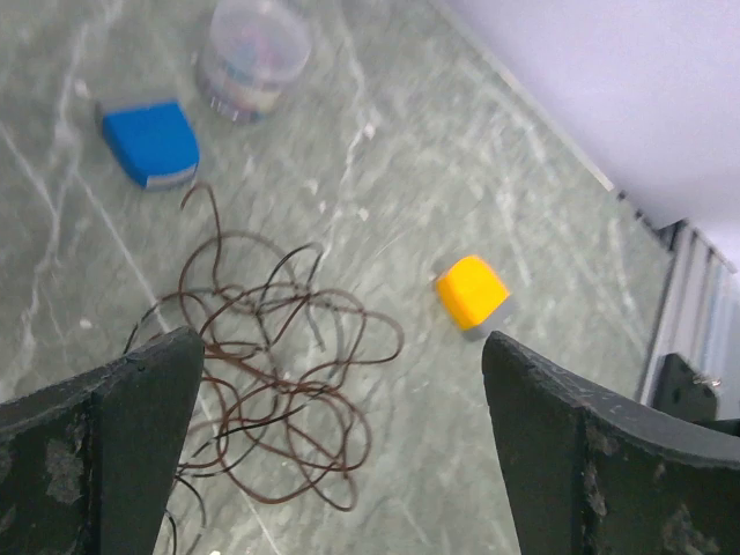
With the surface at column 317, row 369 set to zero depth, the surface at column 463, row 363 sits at 0.06 meters.
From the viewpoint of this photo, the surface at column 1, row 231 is 0.24 meters away.
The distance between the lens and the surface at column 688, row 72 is 0.48 meters.
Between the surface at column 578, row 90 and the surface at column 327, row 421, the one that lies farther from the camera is the surface at column 578, row 90.
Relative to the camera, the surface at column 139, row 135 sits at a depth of 0.27 meters.
